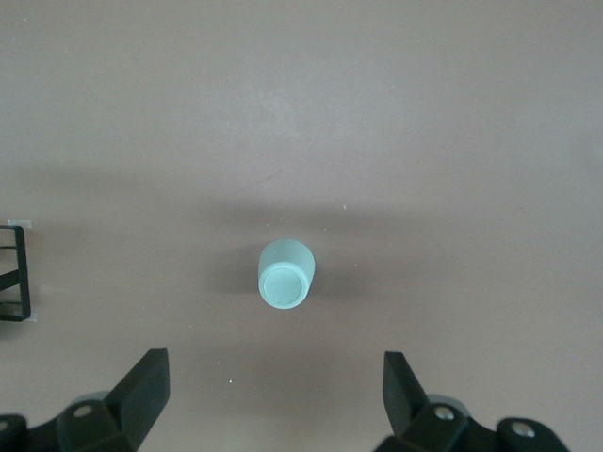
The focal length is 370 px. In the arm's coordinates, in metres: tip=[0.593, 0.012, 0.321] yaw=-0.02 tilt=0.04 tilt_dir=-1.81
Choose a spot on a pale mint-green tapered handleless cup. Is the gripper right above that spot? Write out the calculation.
Pale mint-green tapered handleless cup: at (287, 266)
Where the gripper would land: (295, 235)
Offset right in the picture ~ -0.007 m
Offset up in the picture ~ -0.019 m
Picture right, in the arm's axes = (cos(yaw), sin(yaw)) = (cos(-0.02), sin(-0.02)) = (1.000, -0.020)
Picture up, in the arm's axes = (-sin(yaw), cos(yaw)) = (0.020, 1.000)
Move = offset right * picture right + offset up * picture up = -0.007 * (1.000, -0.020) + (-0.019) * (0.020, 1.000) = (-0.007, -0.019) m
Goal = tip + move = (0.593, 0.012) + (-0.007, -0.019) = (0.586, -0.007) m
Length of the move = sqrt((-0.007)**2 + (-0.019)**2) = 0.02025 m
Lined up (within 0.02 m)? 0.02025 >= 0.02, so no
